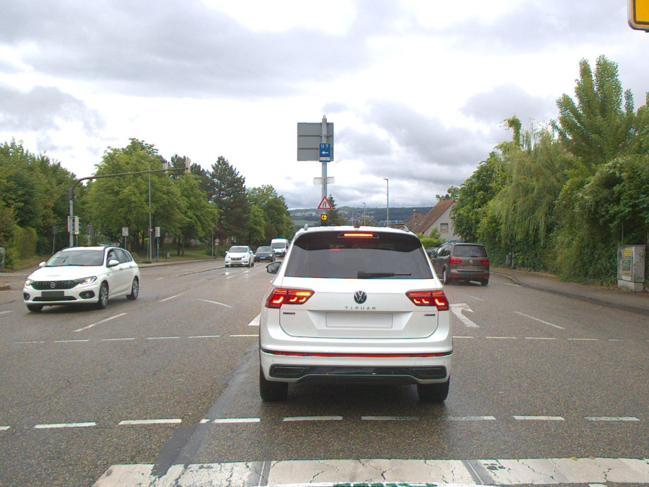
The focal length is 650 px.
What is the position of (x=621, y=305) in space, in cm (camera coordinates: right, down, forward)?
(799, 160, 1735)

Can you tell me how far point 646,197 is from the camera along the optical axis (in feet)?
62.0

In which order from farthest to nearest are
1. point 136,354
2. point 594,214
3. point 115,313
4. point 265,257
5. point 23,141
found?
point 265,257 → point 23,141 → point 594,214 → point 115,313 → point 136,354

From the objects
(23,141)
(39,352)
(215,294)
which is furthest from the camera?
(23,141)

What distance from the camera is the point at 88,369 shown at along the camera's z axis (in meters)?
8.23

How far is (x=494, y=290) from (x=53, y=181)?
172 ft

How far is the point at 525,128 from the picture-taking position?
34.6 m

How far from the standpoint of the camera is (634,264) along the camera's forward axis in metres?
20.3

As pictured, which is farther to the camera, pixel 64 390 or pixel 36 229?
pixel 36 229

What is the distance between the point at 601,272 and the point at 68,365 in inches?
793

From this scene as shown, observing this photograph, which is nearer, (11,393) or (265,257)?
(11,393)

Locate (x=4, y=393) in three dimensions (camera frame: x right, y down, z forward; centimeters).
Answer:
(-333, 150, 699)

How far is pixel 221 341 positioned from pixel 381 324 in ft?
16.9

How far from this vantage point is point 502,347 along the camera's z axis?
9.85 m

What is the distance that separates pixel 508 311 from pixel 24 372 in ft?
34.8

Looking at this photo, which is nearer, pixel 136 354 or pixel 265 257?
pixel 136 354

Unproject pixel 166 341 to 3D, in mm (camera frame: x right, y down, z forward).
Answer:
(-2502, 1473, 10474)

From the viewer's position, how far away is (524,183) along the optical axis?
3326 cm

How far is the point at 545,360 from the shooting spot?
878cm

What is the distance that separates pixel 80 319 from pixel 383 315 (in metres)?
10.2

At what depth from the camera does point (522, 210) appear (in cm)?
3285

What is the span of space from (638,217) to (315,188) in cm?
1837

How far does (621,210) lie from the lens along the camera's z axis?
19.6 meters
